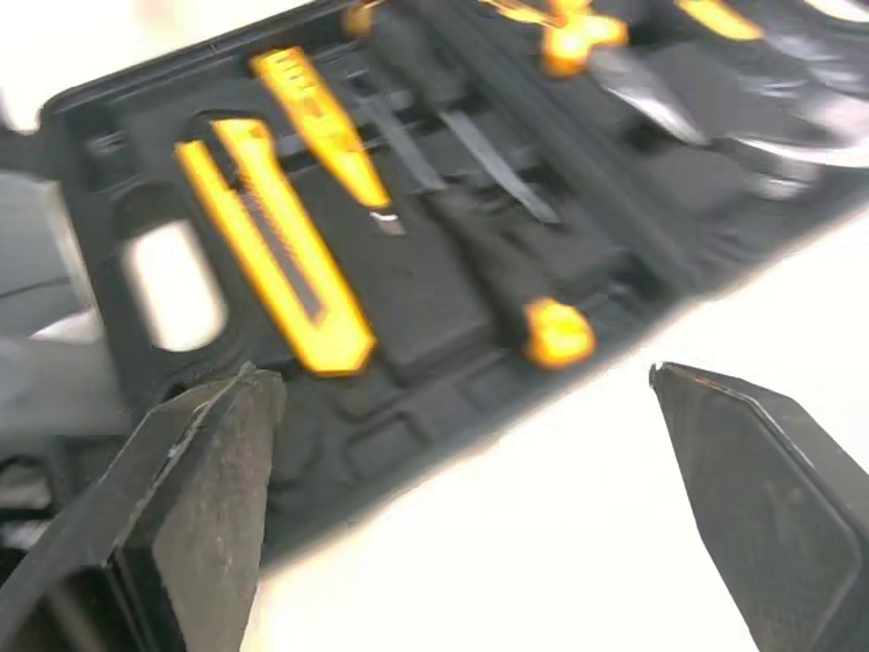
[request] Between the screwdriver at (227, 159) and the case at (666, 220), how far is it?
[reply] Approx. 17.7 centimetres
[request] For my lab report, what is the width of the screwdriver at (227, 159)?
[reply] Approx. 3.0 centimetres
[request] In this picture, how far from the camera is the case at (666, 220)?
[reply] Approx. 19.7 centimetres
